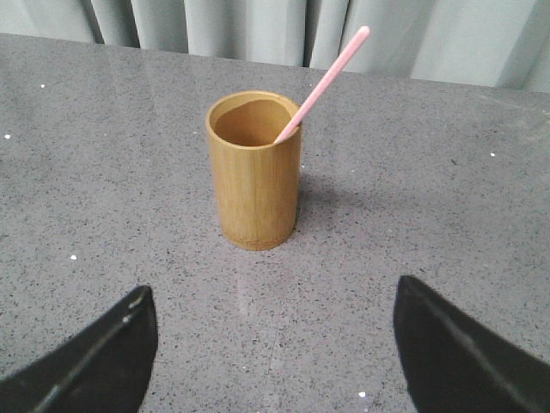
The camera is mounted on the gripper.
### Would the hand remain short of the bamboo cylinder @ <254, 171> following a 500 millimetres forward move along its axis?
No.

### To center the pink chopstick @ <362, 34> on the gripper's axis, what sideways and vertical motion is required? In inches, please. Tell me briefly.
Move 2.1 inches to the right and 2.8 inches up.

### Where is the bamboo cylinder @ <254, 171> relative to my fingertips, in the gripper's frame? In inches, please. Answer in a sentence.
It's 0.7 inches to the left, 1.1 inches down and 8.7 inches forward in the gripper's frame.

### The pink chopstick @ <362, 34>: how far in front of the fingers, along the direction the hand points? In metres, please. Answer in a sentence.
The gripper's remaining advance to be level with the pink chopstick @ <362, 34> is 0.196 metres.

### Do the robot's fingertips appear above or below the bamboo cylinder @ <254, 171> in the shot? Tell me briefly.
In the shot, the robot's fingertips are below the bamboo cylinder @ <254, 171>.

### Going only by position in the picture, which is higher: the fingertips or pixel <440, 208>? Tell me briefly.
In the picture, pixel <440, 208> appears higher than the fingertips.

